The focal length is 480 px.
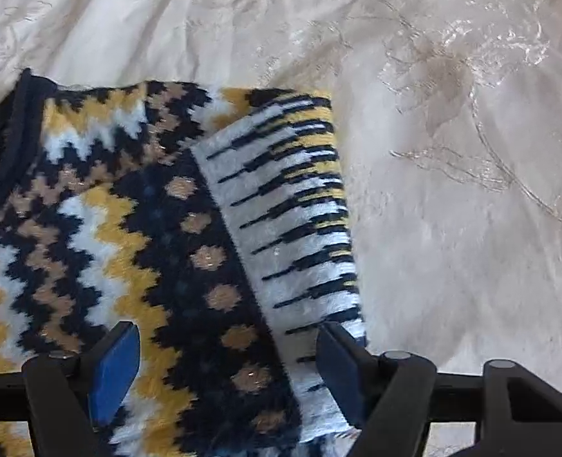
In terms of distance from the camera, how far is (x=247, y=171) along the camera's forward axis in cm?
19.4

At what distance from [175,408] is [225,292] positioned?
0.154ft

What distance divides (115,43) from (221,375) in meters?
0.206

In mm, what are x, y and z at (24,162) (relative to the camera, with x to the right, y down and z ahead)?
(-131, -34, 219)

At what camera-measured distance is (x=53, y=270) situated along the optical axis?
191 millimetres

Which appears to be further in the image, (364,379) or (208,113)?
(208,113)

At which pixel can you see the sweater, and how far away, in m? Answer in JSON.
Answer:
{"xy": [107, 251], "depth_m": 0.193}

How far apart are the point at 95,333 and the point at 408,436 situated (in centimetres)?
14.5

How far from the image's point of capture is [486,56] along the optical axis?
20.9cm

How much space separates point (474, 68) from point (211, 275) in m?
0.155

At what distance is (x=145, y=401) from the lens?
0.534ft

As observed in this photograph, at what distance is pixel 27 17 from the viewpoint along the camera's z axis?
0.301 meters

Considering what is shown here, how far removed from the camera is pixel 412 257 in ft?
0.585

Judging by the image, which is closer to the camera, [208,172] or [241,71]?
[208,172]

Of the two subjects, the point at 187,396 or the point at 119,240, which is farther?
the point at 119,240

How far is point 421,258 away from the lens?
0.177 m

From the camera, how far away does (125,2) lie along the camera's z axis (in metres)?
0.278

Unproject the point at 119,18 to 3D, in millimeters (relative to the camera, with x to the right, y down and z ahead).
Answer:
(-101, -135, 272)

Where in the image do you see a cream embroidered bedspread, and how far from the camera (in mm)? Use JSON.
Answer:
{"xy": [481, 56], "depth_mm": 210}
